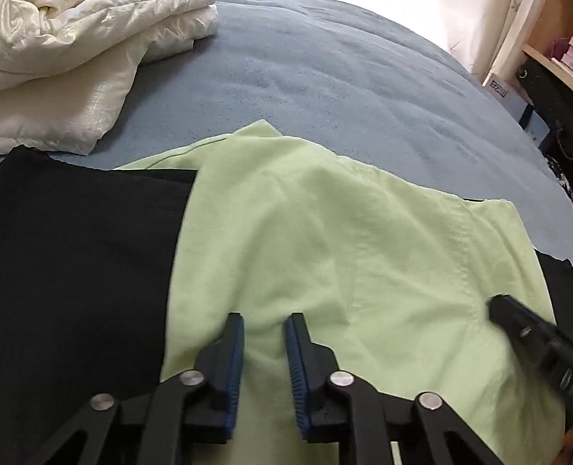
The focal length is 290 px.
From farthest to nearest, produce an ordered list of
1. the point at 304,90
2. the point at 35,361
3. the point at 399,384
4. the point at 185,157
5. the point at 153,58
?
the point at 304,90 → the point at 153,58 → the point at 185,157 → the point at 399,384 → the point at 35,361

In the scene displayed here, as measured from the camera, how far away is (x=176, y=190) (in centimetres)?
13.5

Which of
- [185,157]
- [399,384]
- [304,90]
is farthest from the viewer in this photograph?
[304,90]

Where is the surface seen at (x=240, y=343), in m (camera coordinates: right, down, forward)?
(-0.016, 0.039, 0.096)

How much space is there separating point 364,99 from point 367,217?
19.4 centimetres

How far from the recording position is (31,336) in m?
0.076

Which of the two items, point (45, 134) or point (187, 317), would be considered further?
point (45, 134)

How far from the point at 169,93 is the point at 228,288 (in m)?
0.186

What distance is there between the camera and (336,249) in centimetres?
13.7

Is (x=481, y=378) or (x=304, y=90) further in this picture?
(x=304, y=90)

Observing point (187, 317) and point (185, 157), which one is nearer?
point (187, 317)

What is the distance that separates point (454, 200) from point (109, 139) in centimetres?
24.8

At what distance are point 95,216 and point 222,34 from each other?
31.6 cm

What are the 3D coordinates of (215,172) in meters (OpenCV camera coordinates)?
(-0.033, -0.029, 0.134)

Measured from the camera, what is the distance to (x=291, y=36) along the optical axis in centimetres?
35.3

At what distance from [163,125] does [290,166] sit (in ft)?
0.347

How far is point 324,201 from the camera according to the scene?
14.3 cm

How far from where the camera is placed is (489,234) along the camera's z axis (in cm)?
17.9

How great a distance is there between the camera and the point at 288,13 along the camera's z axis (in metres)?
0.455

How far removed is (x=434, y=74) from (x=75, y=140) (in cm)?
58.5

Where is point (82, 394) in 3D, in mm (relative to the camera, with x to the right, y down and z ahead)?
(-72, 58, 74)

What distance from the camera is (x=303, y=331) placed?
0.102 meters

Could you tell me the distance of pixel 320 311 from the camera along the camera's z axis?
0.119 m
